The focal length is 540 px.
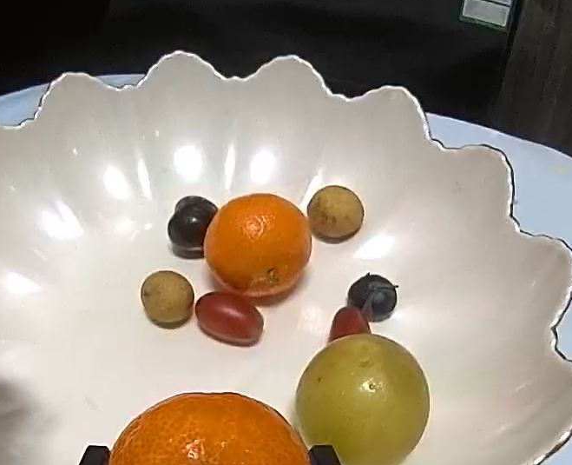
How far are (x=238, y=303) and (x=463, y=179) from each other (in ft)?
0.389

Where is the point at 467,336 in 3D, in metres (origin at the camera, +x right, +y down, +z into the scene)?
(0.076, 0.041, 0.211)

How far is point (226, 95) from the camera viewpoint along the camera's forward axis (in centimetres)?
28.8

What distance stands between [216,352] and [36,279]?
9.7cm

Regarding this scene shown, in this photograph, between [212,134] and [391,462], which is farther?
[212,134]

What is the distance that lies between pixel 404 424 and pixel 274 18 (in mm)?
405

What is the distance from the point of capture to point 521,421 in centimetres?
15.6

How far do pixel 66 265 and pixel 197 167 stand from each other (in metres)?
0.088

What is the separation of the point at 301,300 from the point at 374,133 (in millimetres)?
96

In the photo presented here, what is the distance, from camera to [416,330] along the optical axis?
0.228 metres

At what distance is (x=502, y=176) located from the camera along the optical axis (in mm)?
225

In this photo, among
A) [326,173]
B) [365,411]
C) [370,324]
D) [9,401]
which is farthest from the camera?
[326,173]

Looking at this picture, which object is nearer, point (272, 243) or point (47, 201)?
point (272, 243)

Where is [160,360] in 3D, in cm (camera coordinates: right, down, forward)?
(-5.2, 5.2, 21.2)

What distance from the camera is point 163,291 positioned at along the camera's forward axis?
216 millimetres

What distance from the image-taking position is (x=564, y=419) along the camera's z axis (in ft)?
0.459

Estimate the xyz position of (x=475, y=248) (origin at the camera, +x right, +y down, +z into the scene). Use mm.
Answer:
(84, 5, 228)

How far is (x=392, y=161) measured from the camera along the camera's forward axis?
0.267m

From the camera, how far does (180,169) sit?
28.5 centimetres

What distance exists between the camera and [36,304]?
0.745 ft

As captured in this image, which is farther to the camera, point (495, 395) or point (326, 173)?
point (326, 173)

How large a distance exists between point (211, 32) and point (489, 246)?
36.7 centimetres

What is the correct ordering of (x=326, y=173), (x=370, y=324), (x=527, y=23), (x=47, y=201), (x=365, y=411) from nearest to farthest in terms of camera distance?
(x=365, y=411)
(x=370, y=324)
(x=47, y=201)
(x=326, y=173)
(x=527, y=23)
